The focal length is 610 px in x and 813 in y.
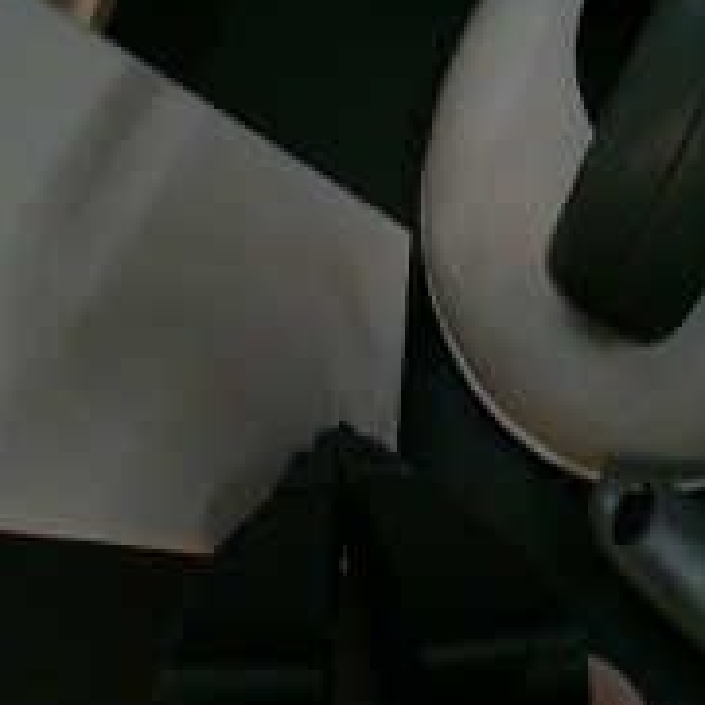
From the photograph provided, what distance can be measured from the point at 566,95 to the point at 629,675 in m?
0.112

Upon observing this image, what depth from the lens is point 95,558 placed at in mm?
200

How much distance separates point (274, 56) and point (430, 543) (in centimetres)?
16.5

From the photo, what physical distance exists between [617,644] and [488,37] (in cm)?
12.2

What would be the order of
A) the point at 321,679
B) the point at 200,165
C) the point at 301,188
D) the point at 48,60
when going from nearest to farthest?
the point at 321,679 → the point at 48,60 → the point at 200,165 → the point at 301,188

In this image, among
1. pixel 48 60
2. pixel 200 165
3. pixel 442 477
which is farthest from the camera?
pixel 442 477

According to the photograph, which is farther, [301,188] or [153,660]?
[153,660]

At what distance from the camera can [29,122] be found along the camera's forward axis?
0.091m

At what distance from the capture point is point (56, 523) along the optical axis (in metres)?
0.093

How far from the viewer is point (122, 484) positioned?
101 millimetres

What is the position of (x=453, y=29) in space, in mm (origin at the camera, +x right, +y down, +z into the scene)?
(33, -79, 206)

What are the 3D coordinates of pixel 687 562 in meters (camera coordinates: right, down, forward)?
(0.076, 0.036, 0.143)

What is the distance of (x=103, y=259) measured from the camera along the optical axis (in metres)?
0.100

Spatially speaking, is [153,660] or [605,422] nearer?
[605,422]

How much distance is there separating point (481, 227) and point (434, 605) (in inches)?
3.56

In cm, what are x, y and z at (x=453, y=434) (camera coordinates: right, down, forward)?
(3.0, 1.8, 18.3)

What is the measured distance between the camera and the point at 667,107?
89 millimetres

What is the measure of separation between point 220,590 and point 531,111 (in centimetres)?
10.5

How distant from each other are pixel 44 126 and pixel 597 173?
0.279ft

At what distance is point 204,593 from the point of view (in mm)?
81

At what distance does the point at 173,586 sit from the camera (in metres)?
0.192

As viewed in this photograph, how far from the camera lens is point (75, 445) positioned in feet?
0.314

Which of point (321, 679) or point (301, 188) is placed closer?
point (321, 679)
